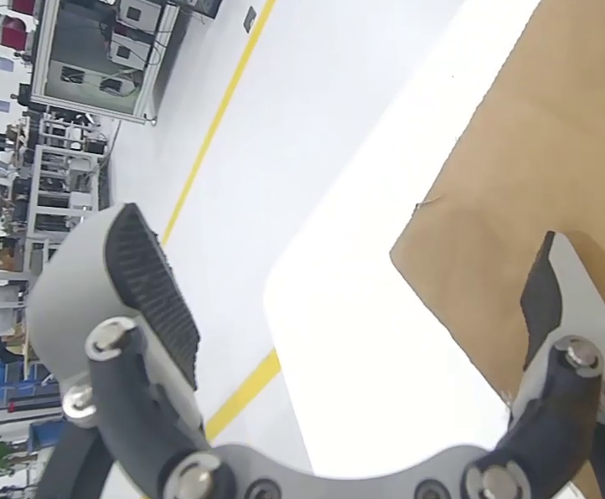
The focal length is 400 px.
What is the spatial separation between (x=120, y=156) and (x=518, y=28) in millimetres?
4833

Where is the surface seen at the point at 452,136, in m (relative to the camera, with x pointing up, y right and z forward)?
(0.100, 0.134, 0.340)

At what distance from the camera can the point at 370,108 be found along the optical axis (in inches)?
52.15

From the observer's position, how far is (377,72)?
51.33 inches

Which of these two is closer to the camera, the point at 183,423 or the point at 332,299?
the point at 183,423

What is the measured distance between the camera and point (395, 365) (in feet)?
1.27

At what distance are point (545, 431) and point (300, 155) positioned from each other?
166.0 cm

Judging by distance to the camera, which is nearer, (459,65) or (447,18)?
(459,65)

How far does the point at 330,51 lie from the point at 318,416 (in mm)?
1433

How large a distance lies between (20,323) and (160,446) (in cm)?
544.4

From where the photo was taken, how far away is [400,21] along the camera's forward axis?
122.8 centimetres

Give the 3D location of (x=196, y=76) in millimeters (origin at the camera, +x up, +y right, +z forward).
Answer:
(1176, -723, 2723)

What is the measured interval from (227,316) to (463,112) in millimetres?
1939

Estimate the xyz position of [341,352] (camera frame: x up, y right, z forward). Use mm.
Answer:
(-116, 44, 457)

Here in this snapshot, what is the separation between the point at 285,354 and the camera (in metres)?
0.56

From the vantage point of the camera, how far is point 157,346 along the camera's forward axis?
0.297ft

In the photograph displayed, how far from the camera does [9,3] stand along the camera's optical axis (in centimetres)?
312.0

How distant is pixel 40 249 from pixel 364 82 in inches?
174.70

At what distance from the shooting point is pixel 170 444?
0.231 feet

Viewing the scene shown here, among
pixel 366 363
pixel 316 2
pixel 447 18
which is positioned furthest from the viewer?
pixel 316 2

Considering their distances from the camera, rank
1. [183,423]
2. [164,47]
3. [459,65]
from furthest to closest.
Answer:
[164,47] > [459,65] > [183,423]

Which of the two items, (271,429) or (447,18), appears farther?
(271,429)

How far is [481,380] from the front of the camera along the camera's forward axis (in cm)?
30.9
